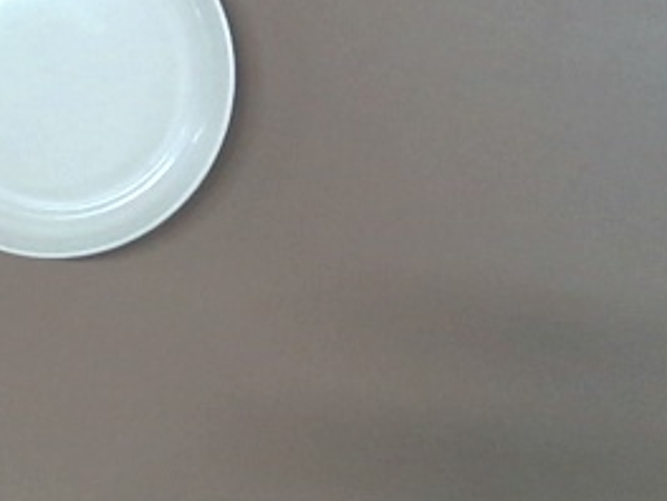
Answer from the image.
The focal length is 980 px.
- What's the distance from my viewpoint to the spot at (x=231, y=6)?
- About 53.3 cm
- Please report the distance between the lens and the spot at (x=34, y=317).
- About 55.8 cm
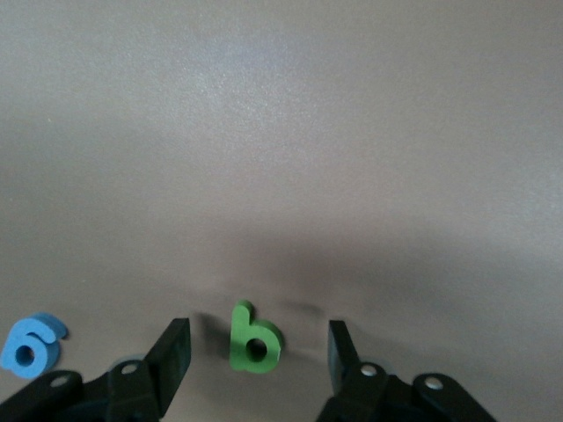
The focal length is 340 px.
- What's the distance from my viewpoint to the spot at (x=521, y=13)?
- About 14.4 cm
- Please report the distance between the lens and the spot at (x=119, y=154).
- About 16.5 cm
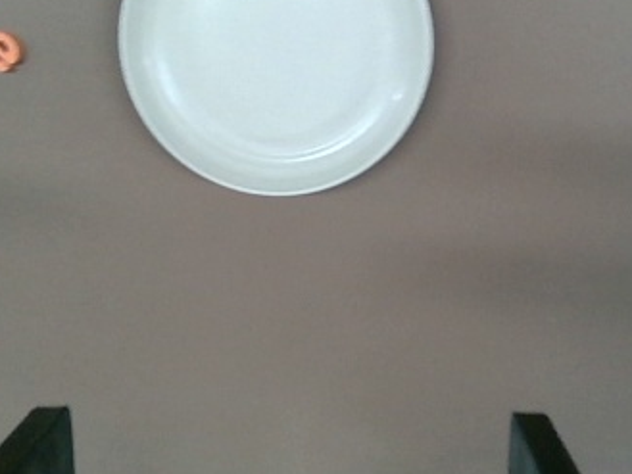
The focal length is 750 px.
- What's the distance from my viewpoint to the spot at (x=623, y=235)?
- About 52.4 cm
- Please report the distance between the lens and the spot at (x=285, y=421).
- About 59.5 cm
